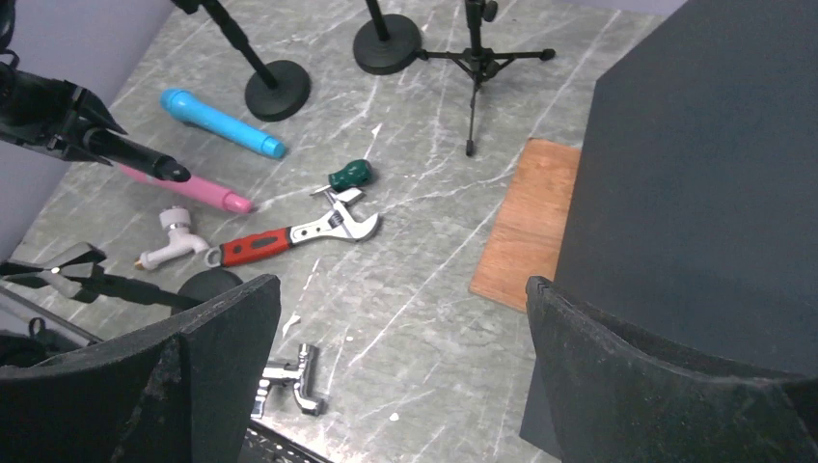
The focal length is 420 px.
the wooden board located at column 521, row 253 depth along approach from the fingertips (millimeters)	221
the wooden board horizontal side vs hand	right
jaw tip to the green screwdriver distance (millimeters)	432
